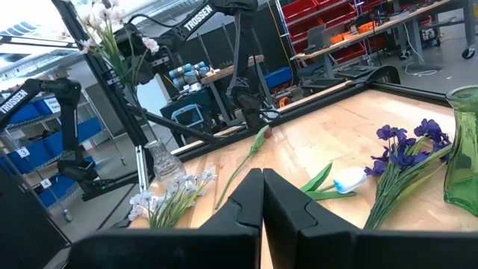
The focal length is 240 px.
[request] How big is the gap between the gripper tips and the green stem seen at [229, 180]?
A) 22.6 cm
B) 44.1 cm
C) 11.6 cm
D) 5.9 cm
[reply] B
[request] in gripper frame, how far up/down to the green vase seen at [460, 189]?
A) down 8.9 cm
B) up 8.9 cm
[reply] A
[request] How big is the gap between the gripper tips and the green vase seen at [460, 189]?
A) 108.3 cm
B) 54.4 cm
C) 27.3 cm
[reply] C
